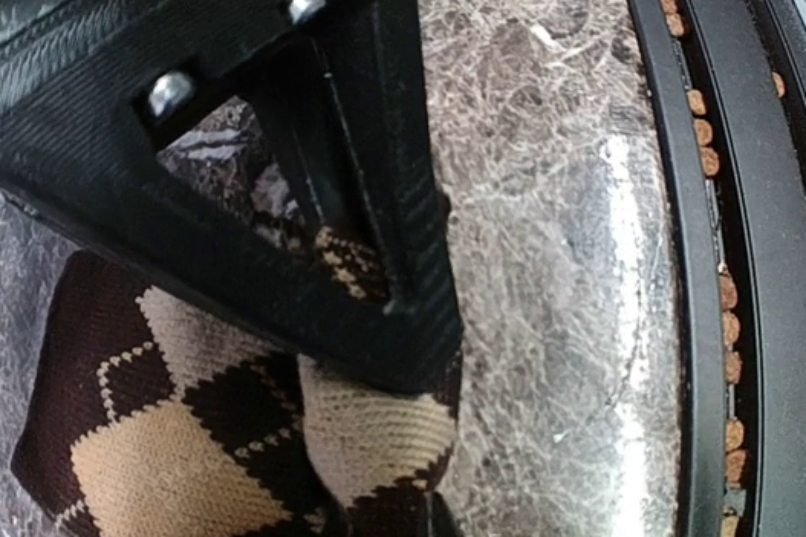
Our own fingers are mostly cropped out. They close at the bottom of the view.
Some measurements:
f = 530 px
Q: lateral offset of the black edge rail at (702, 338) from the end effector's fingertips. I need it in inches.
right by 2.7 inches
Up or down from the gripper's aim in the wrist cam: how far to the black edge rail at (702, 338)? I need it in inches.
up by 0.9 inches
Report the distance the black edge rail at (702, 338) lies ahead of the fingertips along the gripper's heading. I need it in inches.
0.8 inches
